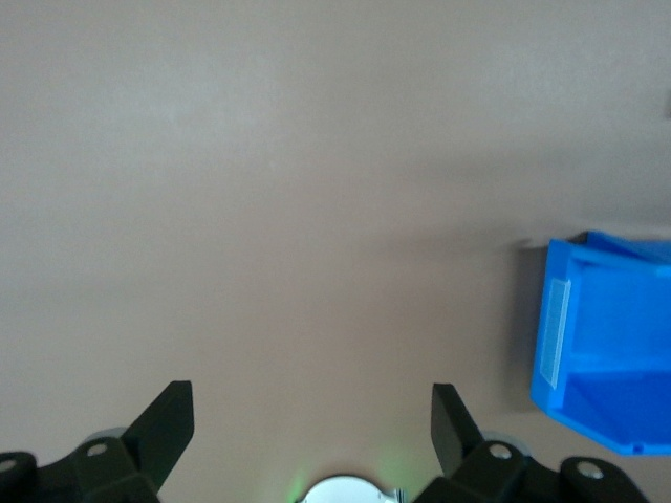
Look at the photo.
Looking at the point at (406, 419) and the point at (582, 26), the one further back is the point at (406, 419).
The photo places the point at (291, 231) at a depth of 560 mm.
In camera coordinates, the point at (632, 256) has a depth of 463 mm.
